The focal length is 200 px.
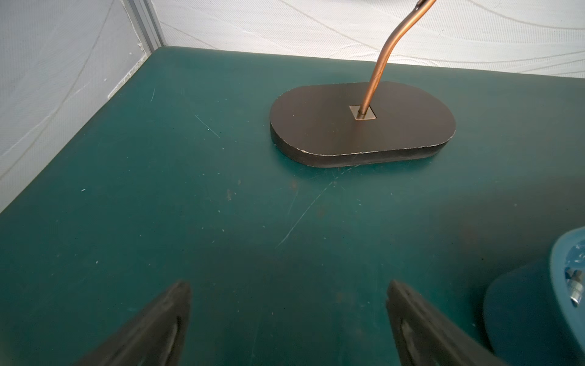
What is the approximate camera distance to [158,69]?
31.5cm

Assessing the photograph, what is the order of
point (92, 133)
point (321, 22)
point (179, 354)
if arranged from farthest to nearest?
point (321, 22)
point (92, 133)
point (179, 354)

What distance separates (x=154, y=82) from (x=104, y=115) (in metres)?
0.080

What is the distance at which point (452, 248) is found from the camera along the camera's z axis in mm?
168

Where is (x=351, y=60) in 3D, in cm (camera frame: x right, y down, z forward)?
(10.5, -18.7, 34.5)

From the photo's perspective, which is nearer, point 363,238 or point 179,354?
point 179,354

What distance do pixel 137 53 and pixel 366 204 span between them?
1.458 ft

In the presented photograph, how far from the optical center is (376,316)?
140 millimetres

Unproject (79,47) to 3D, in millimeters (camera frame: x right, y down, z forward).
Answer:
(-284, -166, 275)

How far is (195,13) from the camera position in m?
0.324

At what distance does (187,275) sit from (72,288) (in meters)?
0.078

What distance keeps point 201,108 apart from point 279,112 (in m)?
0.108

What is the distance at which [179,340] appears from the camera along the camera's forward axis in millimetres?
88

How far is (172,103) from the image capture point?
266 mm

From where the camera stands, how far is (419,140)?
0.212m

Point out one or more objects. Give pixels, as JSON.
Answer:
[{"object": "box", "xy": [566, 269]}]

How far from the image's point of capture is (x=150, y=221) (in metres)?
0.173

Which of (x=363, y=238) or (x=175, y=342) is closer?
(x=175, y=342)
